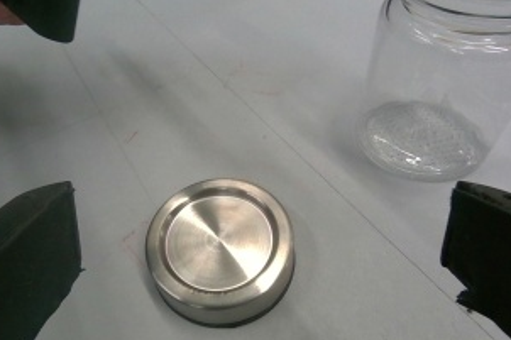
Can you tell whether the round brushed-metal lid near column 220, row 246 is broader than 0.1m? (Y/N) -> N
distance the round brushed-metal lid near column 220, row 246 and the jar near column 472, row 29
(Unit: metres) -> 0.144m
For this image, determine the depth of the round brushed-metal lid near column 220, row 246. (Unit: metres) -> 0.173m
depth from camera for the jar near column 472, row 29
(Unit: metres) -> 0.153m
